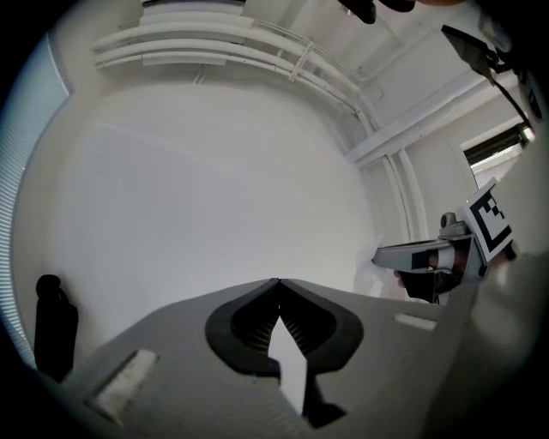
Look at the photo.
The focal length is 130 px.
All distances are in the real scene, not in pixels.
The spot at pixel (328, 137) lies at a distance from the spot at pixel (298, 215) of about 1.021 m.
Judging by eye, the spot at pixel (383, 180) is 1.244 m from the camera.
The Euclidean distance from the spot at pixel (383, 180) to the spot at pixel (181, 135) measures 1.967 m.
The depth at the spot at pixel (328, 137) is 1.198 m.
